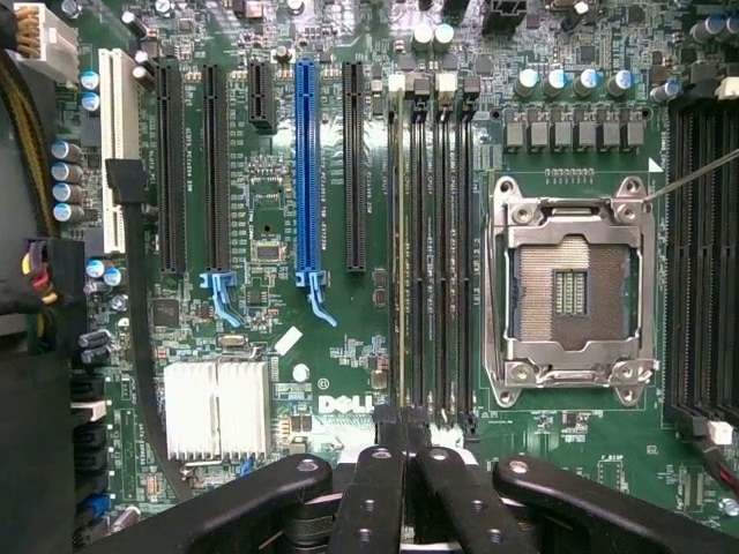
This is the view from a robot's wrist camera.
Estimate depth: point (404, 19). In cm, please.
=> Approx. 20.1 cm.
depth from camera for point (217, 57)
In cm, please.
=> Approx. 20.3 cm.
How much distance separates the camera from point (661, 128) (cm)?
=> Approx. 20.1 cm.
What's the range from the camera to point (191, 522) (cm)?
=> Approx. 7.9 cm.
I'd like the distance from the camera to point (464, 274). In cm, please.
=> Approx. 20.3 cm.
